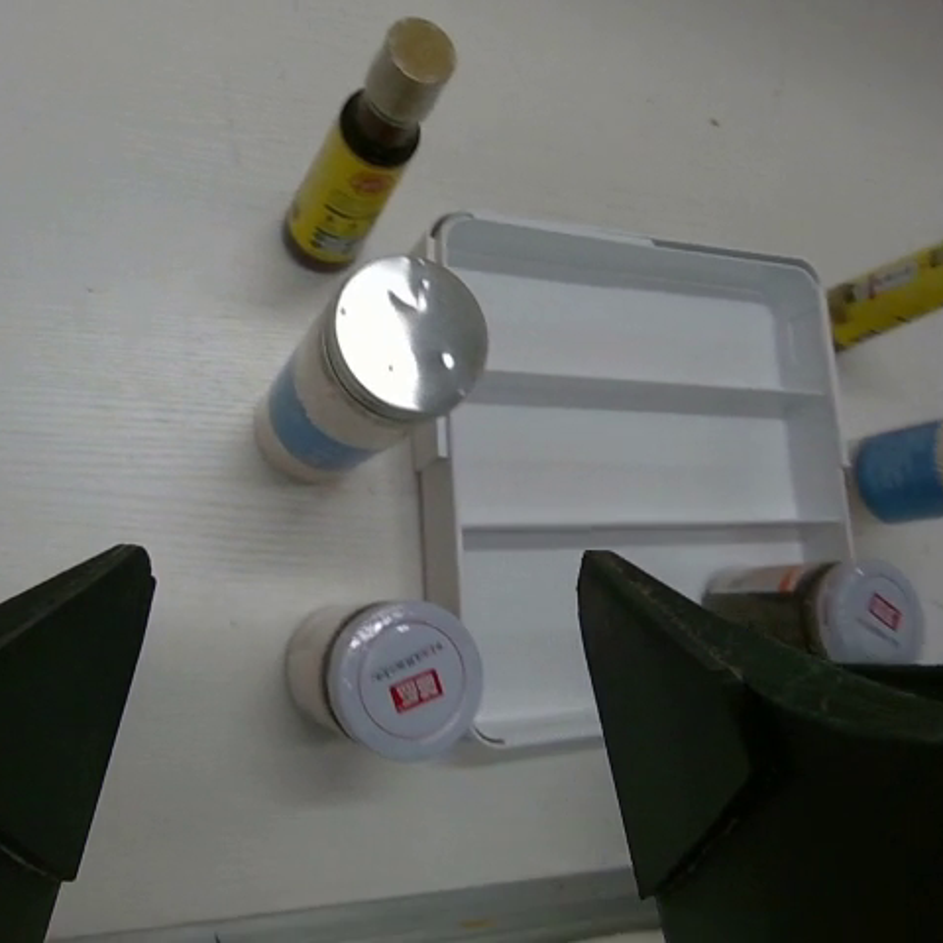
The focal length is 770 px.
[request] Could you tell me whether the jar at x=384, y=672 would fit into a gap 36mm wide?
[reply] No
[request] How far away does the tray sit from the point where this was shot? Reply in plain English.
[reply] 468mm, roughly.
